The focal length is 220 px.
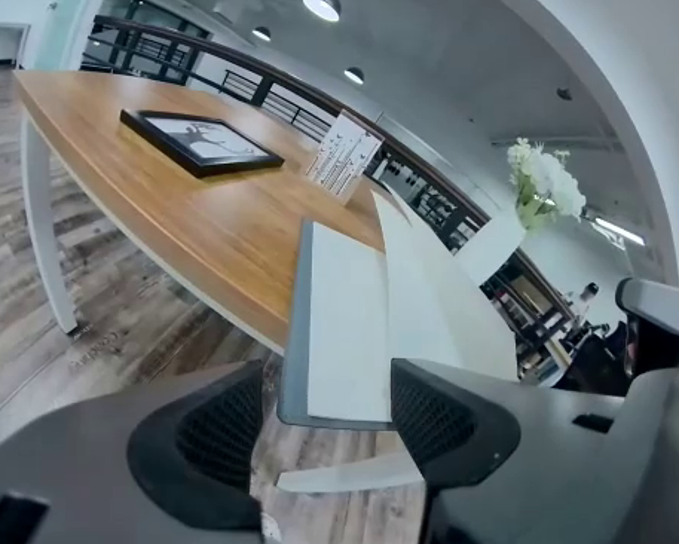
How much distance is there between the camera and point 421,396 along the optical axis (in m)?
0.074

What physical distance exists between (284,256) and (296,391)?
108 millimetres

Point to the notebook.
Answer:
(349, 311)

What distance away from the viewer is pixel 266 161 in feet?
0.982

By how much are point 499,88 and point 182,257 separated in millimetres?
5184

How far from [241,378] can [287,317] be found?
0.061 m

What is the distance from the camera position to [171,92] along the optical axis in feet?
1.103

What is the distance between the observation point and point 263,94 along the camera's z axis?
97.1cm

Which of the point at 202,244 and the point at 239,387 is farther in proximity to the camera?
the point at 202,244

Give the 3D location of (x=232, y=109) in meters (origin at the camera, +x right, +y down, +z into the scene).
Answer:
(-0.309, -0.471, 0.516)

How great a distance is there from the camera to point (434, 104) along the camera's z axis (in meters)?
4.376

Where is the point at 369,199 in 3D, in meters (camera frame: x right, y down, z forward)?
(0.082, -0.196, 0.591)

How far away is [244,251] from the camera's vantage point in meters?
0.153

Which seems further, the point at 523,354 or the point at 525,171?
the point at 523,354

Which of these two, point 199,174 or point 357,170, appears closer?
point 199,174

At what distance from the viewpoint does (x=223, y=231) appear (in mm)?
154

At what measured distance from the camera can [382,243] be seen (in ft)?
1.233

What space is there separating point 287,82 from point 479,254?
1210 millimetres
